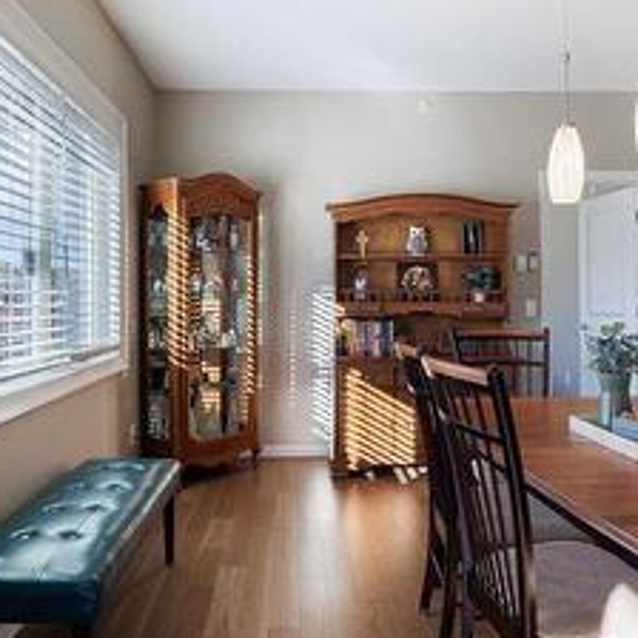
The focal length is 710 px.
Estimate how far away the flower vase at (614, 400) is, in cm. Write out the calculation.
Edge pixels: (612, 373), (610, 428)
Physical size ≈ 17.5 cm
Size in pixels = √((612 − 610)² + (428 − 373)²) = 55 px
Depth = focal length × physical size / size in pixels = 710 × 17.5 / 55 = 225.9 cm
